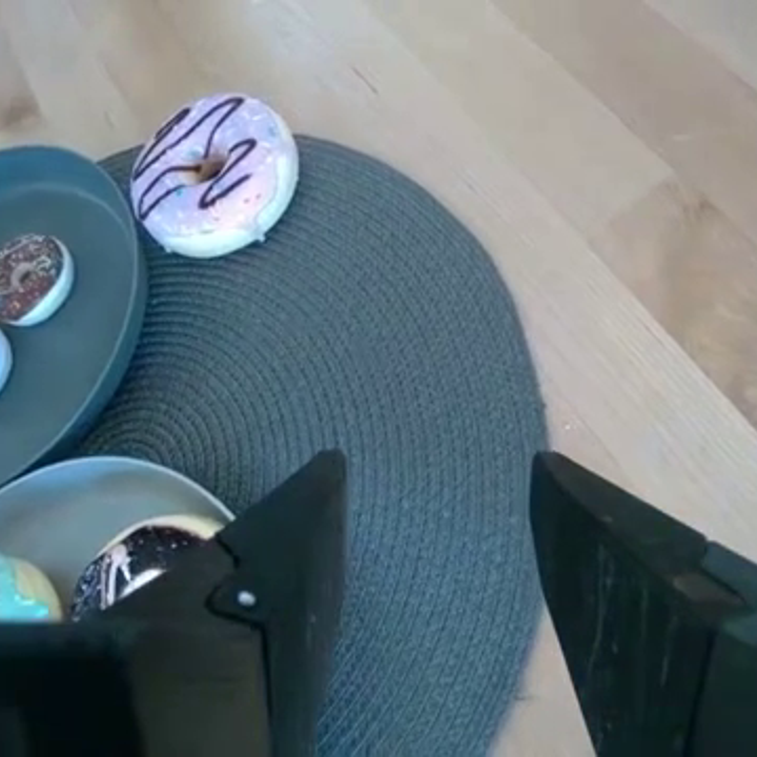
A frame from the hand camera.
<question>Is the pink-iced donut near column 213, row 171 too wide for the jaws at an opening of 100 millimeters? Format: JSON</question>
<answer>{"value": false}</answer>
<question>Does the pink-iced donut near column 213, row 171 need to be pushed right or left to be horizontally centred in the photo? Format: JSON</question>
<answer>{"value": "right"}</answer>
